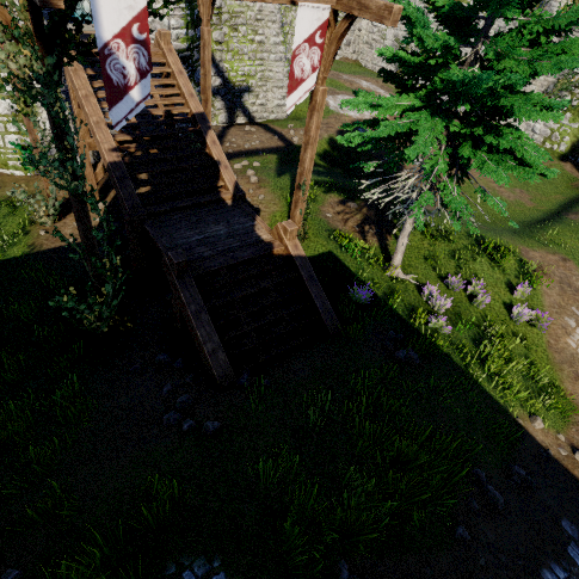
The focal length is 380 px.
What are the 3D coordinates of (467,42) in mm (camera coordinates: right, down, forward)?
(3991, -5561, 8415)

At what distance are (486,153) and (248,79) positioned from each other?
15835 mm

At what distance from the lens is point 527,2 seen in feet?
28.5

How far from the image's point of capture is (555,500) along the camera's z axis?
7.67 m

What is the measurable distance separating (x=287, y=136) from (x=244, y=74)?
433cm

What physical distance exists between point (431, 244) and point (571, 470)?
803 cm

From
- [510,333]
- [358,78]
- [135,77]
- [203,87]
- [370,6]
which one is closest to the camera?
[135,77]

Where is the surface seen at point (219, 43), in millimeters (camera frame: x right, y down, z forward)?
(-3536, -12390, 18785)

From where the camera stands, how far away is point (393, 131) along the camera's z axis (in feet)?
27.6

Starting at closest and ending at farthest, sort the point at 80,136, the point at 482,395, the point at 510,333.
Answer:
the point at 482,395
the point at 510,333
the point at 80,136

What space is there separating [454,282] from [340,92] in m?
19.7

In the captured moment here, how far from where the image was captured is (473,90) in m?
7.72

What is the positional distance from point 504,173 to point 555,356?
6285 mm

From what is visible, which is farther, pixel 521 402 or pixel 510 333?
pixel 510 333

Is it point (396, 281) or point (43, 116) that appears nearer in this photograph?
point (396, 281)

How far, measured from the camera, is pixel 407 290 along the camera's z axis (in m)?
12.0

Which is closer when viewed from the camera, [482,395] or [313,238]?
[482,395]

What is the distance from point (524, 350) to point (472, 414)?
443cm

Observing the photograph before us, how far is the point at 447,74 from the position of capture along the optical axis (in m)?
7.89

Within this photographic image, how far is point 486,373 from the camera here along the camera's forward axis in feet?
29.5

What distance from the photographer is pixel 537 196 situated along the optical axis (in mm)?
20629

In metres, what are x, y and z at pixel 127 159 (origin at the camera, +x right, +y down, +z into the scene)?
(-4.56, -3.68, 10.61)

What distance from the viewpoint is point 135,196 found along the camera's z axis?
33.2ft
